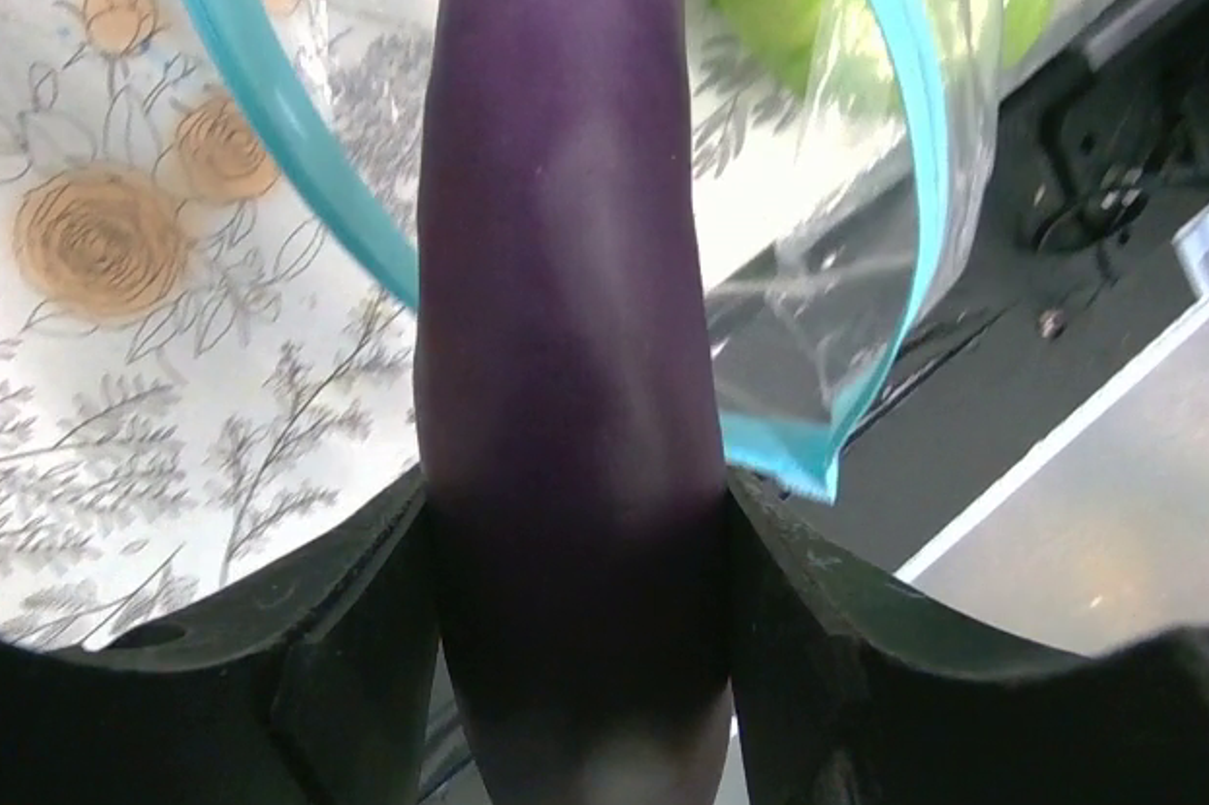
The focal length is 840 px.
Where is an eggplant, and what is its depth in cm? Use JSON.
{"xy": [565, 406], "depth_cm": 11.6}
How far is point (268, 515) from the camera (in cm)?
24.2
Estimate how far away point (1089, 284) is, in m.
0.31
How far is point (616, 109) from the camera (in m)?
0.12
